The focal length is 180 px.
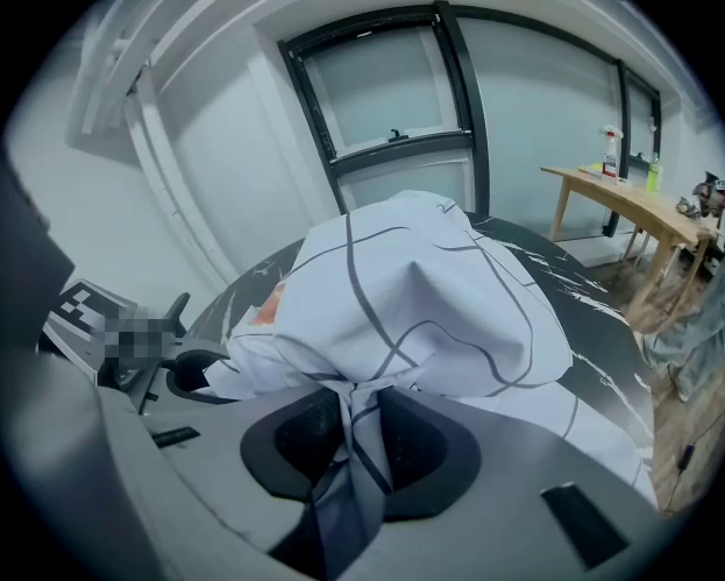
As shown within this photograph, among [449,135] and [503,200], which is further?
[503,200]

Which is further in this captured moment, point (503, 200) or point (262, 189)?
point (503, 200)

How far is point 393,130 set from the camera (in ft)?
2.503

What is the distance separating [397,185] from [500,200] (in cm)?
72.1

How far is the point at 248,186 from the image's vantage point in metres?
0.743

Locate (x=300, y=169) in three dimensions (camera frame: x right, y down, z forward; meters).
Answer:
(-0.288, -0.562, 0.698)

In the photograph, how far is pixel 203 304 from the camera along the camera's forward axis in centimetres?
100.8

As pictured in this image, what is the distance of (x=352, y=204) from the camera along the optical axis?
43.01 inches

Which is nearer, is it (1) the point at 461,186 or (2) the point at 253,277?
(2) the point at 253,277

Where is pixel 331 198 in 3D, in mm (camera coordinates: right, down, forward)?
(-184, -536, 946)

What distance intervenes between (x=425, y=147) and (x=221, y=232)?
1.306 metres

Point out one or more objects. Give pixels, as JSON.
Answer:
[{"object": "tablecloth", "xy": [424, 296]}]

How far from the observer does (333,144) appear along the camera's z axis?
2.811ft

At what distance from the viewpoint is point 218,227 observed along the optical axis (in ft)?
2.873

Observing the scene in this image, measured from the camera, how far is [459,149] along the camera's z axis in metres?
0.781

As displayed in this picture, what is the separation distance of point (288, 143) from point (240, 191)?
0.369m

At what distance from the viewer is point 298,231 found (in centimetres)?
90.1

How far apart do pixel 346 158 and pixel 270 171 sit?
43.5 centimetres
